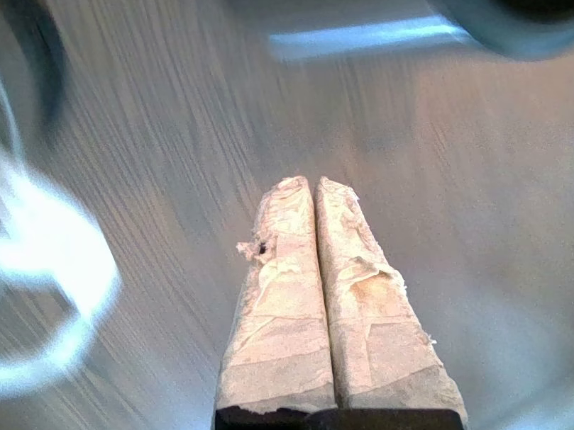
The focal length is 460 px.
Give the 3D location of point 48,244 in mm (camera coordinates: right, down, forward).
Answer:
(-280, 34, 524)

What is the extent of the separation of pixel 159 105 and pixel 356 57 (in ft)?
0.848

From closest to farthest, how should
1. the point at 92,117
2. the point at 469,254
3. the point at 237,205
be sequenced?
1. the point at 92,117
2. the point at 237,205
3. the point at 469,254

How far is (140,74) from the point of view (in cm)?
50.0

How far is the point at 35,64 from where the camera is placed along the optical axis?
17.65 inches

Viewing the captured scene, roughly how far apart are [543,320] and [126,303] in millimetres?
766

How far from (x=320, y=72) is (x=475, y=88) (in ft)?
0.797

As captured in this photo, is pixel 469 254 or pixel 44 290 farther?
pixel 469 254

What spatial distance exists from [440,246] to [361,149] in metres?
0.227

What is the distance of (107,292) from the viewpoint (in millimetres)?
579

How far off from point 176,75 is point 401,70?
0.302 meters

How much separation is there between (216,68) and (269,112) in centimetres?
8.4

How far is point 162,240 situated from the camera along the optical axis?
0.580 metres

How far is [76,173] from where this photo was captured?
50.7 cm

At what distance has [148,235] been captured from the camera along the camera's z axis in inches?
22.44

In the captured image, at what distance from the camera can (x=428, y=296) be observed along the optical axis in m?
0.768

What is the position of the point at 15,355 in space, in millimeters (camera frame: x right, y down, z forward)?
(-346, 179, 564)

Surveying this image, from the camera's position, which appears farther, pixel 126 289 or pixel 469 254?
pixel 469 254

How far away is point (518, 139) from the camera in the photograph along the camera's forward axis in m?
0.713

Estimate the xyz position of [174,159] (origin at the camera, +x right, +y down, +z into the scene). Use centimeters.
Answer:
(-13.7, -6.7, 55.0)

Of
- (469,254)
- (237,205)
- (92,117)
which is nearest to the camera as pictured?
(92,117)

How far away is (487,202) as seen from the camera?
0.741m
